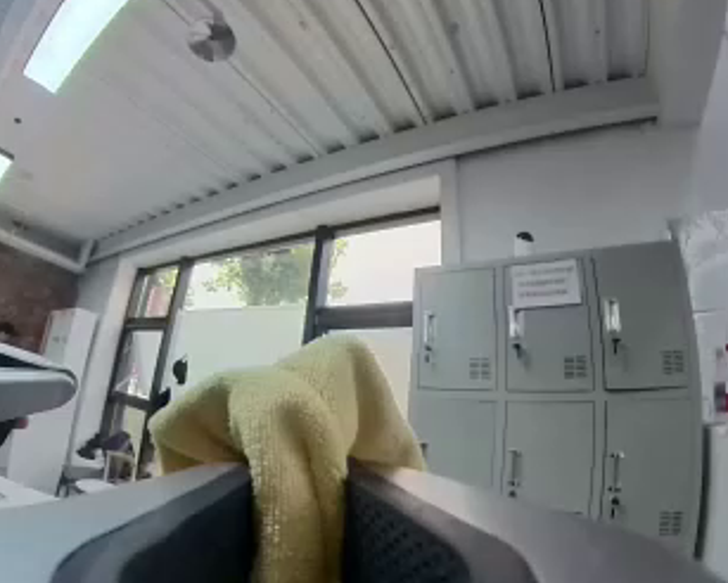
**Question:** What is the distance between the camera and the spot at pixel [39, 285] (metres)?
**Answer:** Roughly 3.469 m.

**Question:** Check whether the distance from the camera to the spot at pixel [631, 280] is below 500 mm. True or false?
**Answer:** False.

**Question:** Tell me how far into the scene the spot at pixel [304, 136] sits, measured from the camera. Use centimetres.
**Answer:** Roughly 215.0 cm.

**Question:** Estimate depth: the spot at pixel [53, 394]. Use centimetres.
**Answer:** Roughly 19.7 cm.

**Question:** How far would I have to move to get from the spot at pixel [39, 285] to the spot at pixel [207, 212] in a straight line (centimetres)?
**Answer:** Roughly 298.5 cm.

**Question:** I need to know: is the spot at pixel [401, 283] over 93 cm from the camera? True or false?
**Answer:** True.

